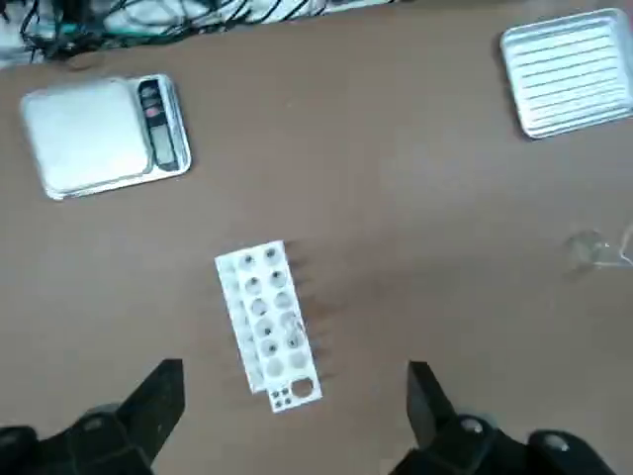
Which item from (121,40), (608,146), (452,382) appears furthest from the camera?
(608,146)

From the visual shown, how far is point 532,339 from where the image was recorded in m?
0.677

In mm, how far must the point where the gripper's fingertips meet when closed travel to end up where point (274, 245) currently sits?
371

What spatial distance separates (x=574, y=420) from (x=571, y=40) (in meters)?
0.688

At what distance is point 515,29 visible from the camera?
26.33 inches

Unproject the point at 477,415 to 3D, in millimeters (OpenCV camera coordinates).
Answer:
(275, 298, 659)

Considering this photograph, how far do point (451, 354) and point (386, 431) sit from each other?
169mm

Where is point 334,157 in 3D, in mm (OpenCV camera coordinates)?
(27, -138, 624)

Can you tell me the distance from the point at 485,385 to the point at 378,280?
267 mm

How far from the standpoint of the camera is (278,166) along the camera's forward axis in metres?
0.610

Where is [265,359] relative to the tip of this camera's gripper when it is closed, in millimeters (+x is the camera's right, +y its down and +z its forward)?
(-62, 106, 358)

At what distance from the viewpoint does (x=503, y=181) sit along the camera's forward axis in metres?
0.670

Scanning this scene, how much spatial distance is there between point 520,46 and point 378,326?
55.1 cm

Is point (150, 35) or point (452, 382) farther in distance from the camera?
point (452, 382)

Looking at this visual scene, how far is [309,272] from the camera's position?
615mm

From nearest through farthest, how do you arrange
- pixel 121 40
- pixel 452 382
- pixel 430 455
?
pixel 430 455 → pixel 121 40 → pixel 452 382

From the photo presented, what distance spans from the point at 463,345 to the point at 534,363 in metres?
0.142

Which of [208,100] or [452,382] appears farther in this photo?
[452,382]

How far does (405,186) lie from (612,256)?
0.421 metres

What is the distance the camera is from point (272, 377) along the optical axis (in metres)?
0.515

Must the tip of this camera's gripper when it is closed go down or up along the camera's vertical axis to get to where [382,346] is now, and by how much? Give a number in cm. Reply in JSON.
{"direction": "down", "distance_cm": 12.1}

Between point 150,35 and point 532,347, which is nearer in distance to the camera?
point 150,35

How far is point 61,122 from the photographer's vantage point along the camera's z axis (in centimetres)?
53.5

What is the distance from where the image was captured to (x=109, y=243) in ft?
1.867

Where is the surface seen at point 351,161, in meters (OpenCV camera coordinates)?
(0.054, -0.133, 0.629)

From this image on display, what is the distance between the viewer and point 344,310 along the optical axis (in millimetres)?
624

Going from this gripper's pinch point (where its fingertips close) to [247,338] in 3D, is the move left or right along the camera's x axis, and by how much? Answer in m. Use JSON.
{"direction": "left", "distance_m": 0.100}
